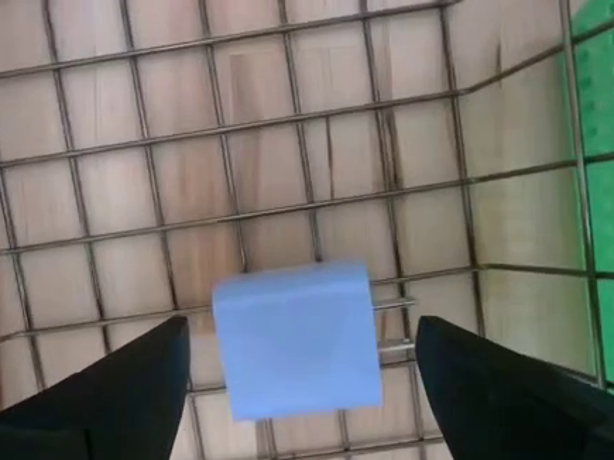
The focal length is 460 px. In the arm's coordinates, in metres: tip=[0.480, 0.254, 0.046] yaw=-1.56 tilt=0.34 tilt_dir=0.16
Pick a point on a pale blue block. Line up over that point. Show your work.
Pale blue block: at (295, 340)
Where the gripper would land: (305, 326)
Gap right in the picture ≈ -0.003 m
Gap up in the picture ≈ -0.004 m
Picture right, in the arm's axes = (cos(yaw), sin(yaw)) = (cos(-1.56), sin(-1.56)) = (0.011, -1.000)
Picture up, in the arm's axes = (-sin(yaw), cos(yaw)) = (1.000, 0.011)
Move = gap right · picture right + gap up · picture up = -0.003 · (0.011, -1.000) + (-0.004) · (1.000, 0.011) = (-0.004, 0.003) m
Target = tip + move = (0.480, 0.254) + (-0.004, 0.003) = (0.476, 0.257) m
Length of the move = √((-0.004)² + 0.003²) = 0.005 m
Lined up already (within 0.02 m)? 0.005 < 0.02, so yes
